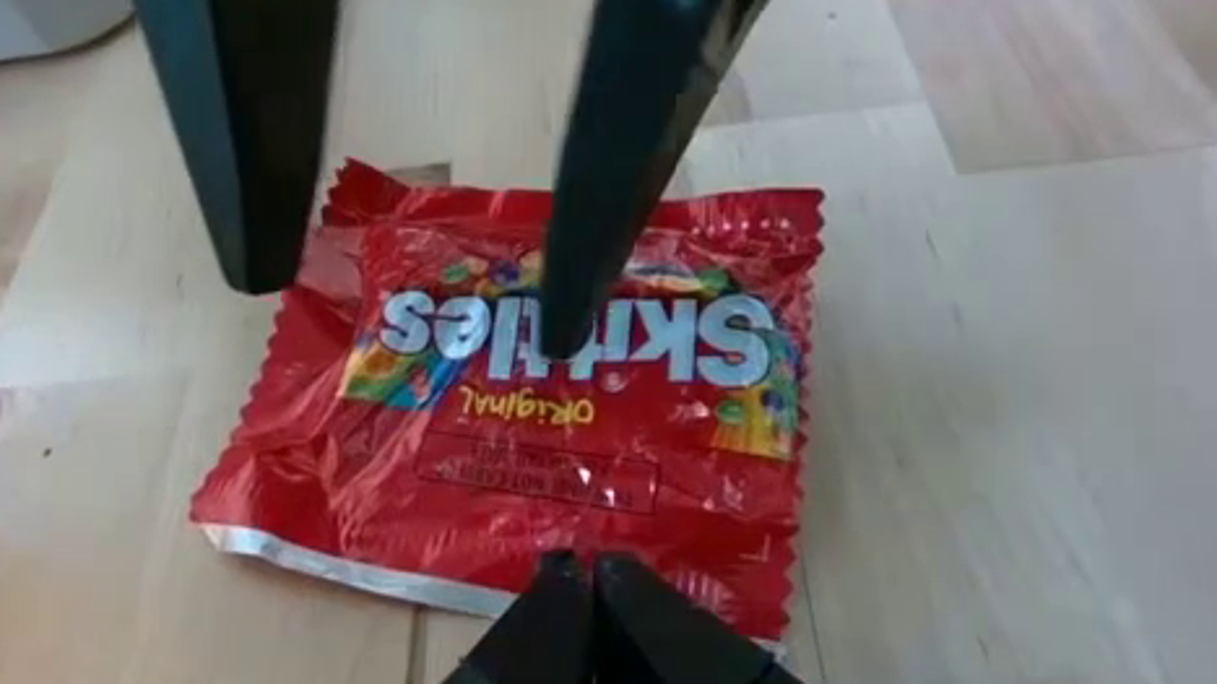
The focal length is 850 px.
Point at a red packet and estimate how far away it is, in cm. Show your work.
Location: (438, 453)
Edge pixels: (265, 369), (803, 416)
Size in the image = √((803 - 265)² + (416 - 369)²) = 540 px
Physical size ≈ 7.6 cm
Depth = focal length × physical size / size in the image = 850 × 7.6 / 540 = 12.0 cm
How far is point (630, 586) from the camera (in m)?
0.094
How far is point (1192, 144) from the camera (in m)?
0.123
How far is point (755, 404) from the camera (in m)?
0.107
